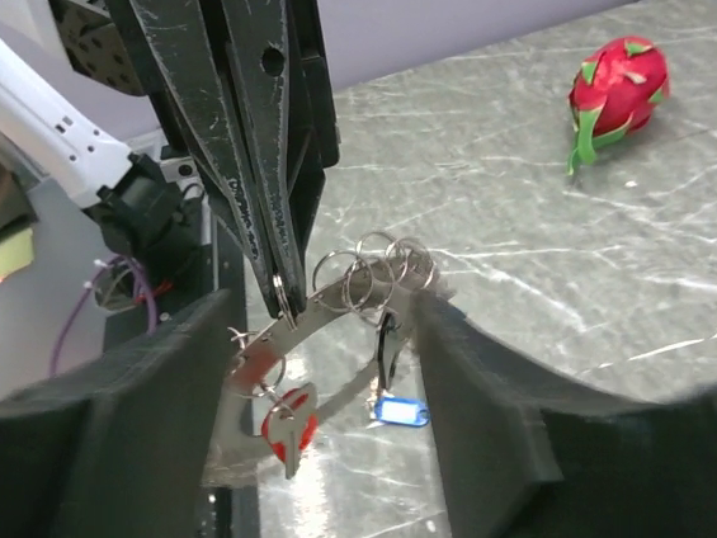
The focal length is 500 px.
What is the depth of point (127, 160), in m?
0.481
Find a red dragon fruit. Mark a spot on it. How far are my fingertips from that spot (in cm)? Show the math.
Where the fingertips would meet: pixel (320, 300), depth ≈ 14.9 cm
Red dragon fruit: pixel (621, 83), depth ≈ 51.5 cm
Ahead = object depth − fingertip depth = 51.5 − 14.9 = 36.6 cm
Right of the fingertips ≈ 30.0 cm
Down from the fingertips ≈ -18.0 cm
Straight-line distance = √(ahead² + right² + down²) = √(36.6² + 30.0² + (-18.0)²) = 50.6 cm
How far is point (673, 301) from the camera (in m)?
0.438
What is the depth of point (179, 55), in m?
0.157
